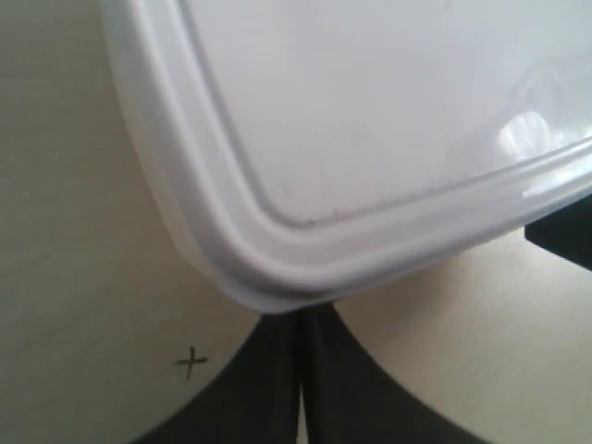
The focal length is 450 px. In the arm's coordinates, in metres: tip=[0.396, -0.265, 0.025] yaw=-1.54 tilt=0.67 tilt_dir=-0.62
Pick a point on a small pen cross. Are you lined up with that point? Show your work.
Small pen cross: at (191, 361)
Spot straight below the gripper: (245, 311)
Error right in the picture ≈ -0.017 m
Error up in the picture ≈ -0.014 m
Picture right, in the arm's axes = (cos(yaw), sin(yaw)) = (cos(-1.54), sin(-1.54)) = (0.031, -1.000)
Picture up, in the arm's axes = (-sin(yaw), cos(yaw)) = (1.000, 0.031)
Move = error right × picture right + error up × picture up = -0.017 × (0.031, -1.000) + (-0.014) × (1.000, 0.031) = (-0.015, 0.017) m
New position = tip + move = (0.396, -0.265) + (-0.015, 0.017) = (0.381, -0.248) m
Distance to move = √((-0.015)² + 0.017²) = 0.023 m
Lined up (within 0.02 m)? 0.023 ≥ 0.02, so no
